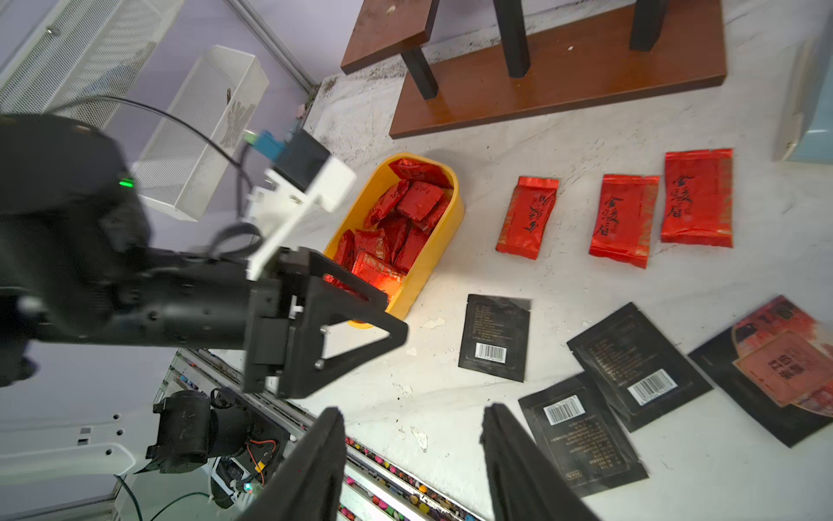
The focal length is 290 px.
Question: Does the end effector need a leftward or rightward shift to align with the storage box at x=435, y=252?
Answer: Hmm, right.

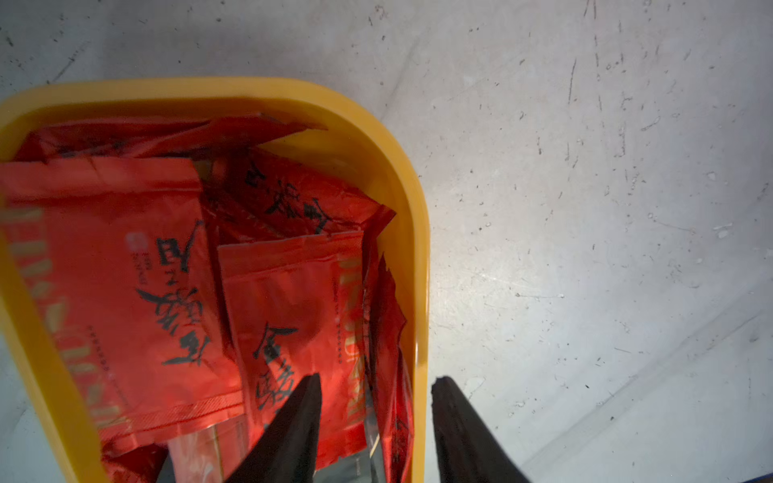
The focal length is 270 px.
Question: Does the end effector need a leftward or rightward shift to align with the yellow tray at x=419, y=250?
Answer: Hmm, right.

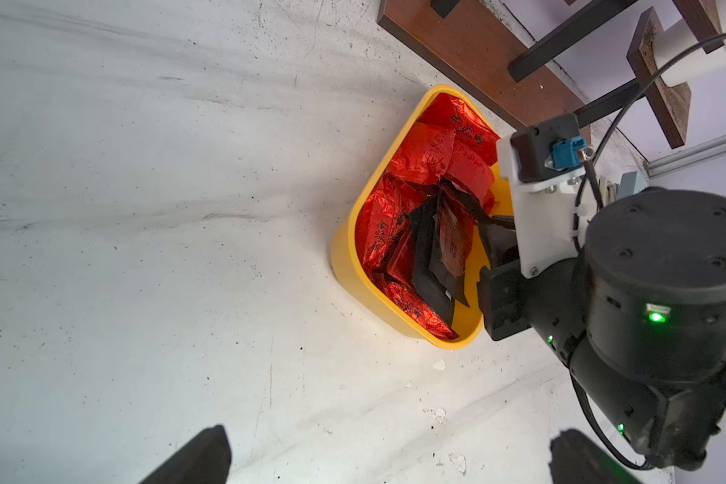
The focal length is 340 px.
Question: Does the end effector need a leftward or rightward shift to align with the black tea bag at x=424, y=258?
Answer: Hmm, right.

